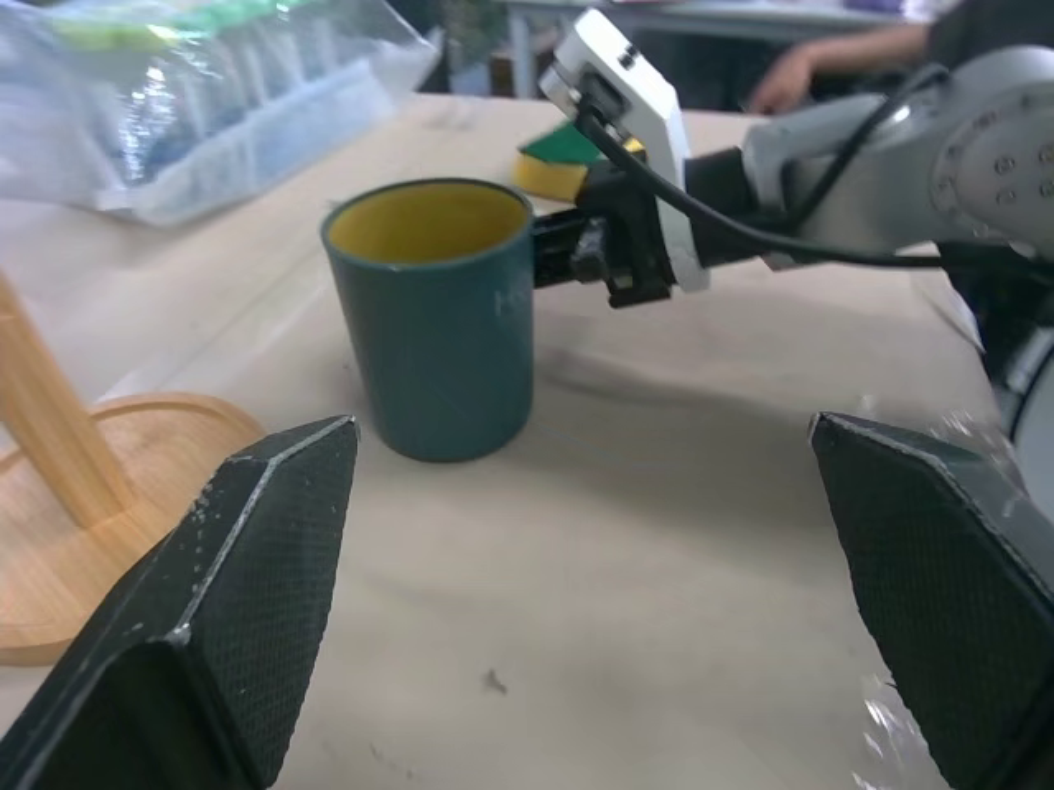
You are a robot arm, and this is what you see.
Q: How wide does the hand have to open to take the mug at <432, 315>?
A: 71 mm
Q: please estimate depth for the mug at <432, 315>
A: 226 mm
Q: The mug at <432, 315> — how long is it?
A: 114 mm
